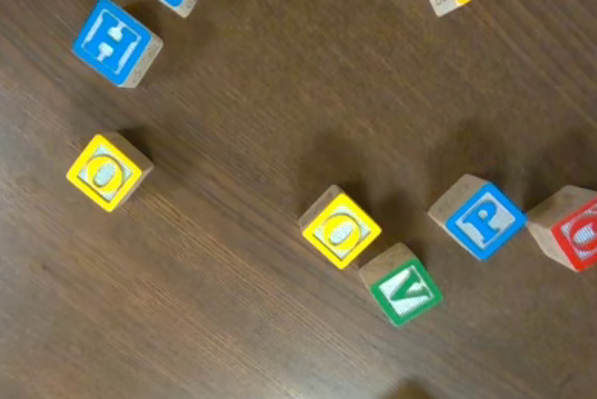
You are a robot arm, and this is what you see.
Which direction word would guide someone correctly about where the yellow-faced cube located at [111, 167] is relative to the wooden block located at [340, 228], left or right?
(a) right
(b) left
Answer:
b
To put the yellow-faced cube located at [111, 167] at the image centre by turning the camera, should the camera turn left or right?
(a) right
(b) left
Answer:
b
